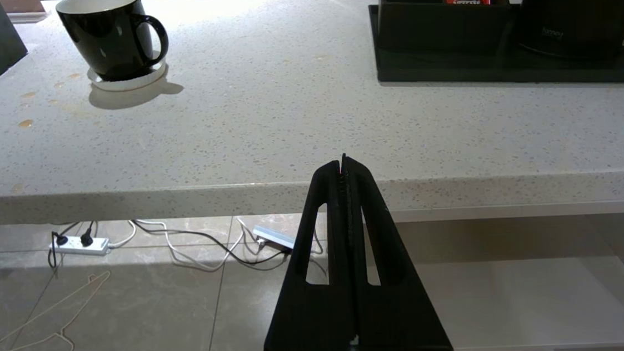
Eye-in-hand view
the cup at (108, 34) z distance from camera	15.9 in.
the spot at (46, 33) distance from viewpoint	24.5 in.
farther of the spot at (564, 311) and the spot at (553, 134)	The spot at (564, 311).
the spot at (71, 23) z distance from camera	15.6 in.
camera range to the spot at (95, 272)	48.9 in.
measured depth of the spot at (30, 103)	17.1 in.
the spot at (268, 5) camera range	26.1 in.
